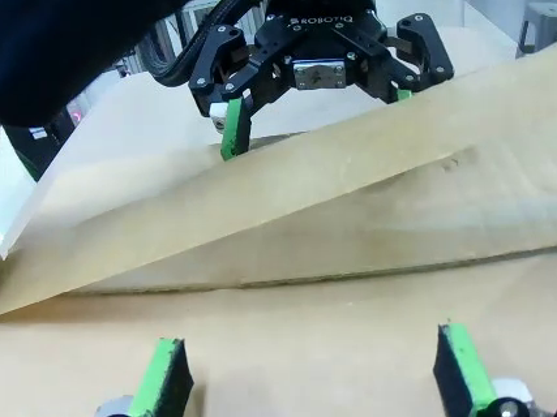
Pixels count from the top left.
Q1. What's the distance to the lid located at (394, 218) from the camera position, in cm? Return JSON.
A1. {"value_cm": 21.1}

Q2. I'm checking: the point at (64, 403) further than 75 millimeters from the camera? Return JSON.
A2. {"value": true}

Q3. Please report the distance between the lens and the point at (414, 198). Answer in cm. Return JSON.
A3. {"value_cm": 21.9}

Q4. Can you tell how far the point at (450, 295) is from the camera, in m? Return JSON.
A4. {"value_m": 0.172}

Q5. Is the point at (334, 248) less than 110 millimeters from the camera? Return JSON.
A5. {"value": false}

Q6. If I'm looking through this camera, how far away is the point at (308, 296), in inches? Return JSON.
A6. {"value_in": 7.4}

